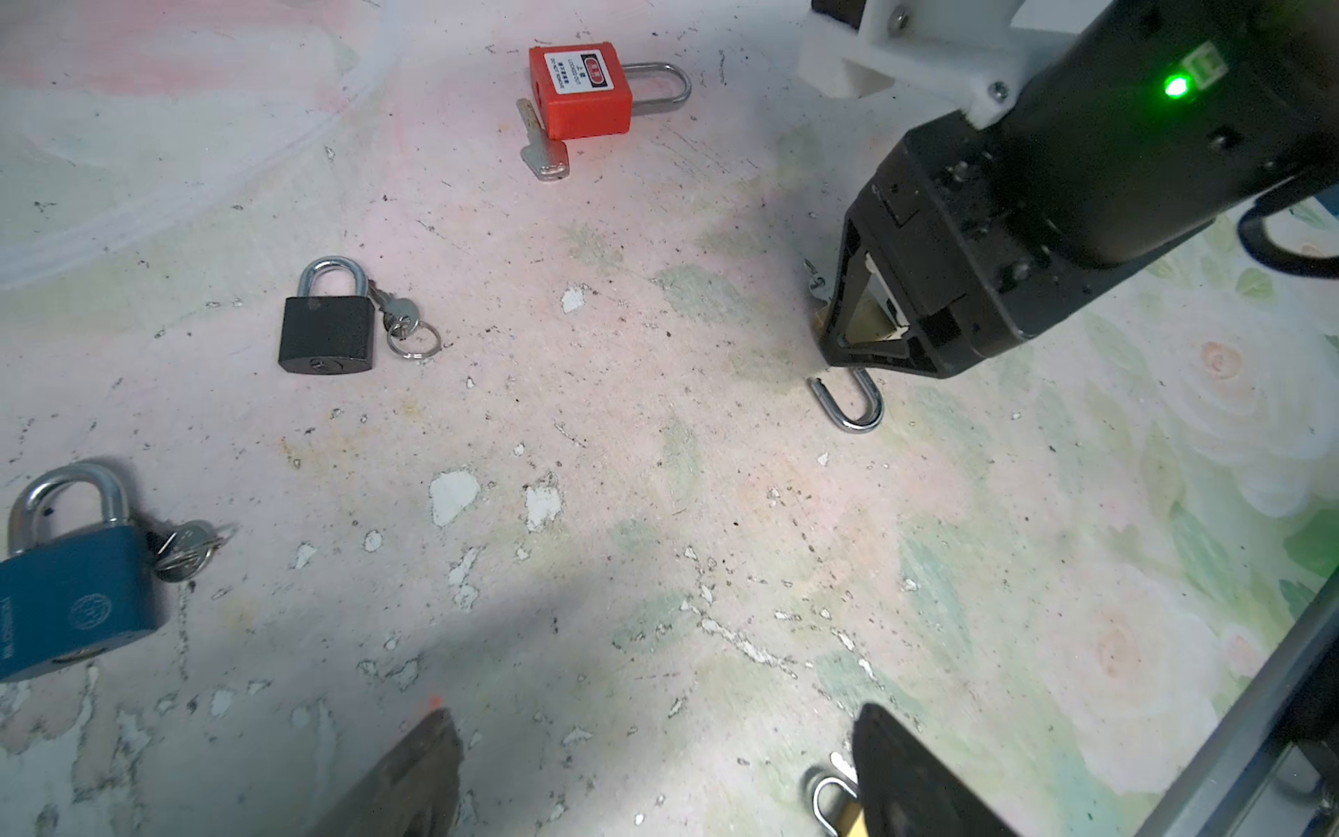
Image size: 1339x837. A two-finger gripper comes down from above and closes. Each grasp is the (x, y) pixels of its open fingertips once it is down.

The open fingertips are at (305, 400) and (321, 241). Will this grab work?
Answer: Yes

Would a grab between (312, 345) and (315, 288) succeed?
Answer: No

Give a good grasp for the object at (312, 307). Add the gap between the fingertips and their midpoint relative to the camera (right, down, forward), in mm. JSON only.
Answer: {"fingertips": [[258, 359], [433, 294]], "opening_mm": 71, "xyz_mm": [-129, -53, 200]}

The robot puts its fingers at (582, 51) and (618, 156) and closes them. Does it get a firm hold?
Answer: Yes

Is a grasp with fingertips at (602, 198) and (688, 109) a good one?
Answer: No

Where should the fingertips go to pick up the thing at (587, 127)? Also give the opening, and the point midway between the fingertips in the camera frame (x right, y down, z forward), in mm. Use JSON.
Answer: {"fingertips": [[517, 110], [638, 97]], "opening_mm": 68, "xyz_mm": [-39, -181, 257]}

